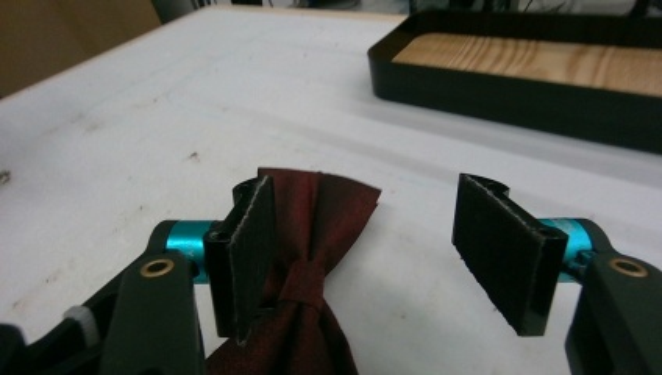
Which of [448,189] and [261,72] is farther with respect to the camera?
[261,72]

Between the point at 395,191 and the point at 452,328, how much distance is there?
0.244 feet

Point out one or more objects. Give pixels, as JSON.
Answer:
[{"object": "dark red bow tie", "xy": [316, 227]}]

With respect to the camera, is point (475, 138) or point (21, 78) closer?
point (475, 138)

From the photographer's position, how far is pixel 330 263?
0.144m

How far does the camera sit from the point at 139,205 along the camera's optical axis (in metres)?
0.204

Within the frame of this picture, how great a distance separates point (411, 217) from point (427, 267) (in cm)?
2.8

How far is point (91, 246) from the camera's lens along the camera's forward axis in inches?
7.30

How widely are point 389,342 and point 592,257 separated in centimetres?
7.8

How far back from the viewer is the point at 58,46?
4.599ft

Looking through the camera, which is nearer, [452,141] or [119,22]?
[452,141]

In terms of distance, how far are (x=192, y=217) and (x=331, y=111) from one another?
0.392 ft

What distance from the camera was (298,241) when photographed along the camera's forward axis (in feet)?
0.462

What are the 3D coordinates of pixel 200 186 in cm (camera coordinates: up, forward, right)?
(0.0, 20.7, -8.0)

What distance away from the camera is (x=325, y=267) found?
0.468 feet

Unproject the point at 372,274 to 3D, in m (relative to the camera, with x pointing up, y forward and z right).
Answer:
(-0.037, 0.145, 0.018)

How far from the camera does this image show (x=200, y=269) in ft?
0.242

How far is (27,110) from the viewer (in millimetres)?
344
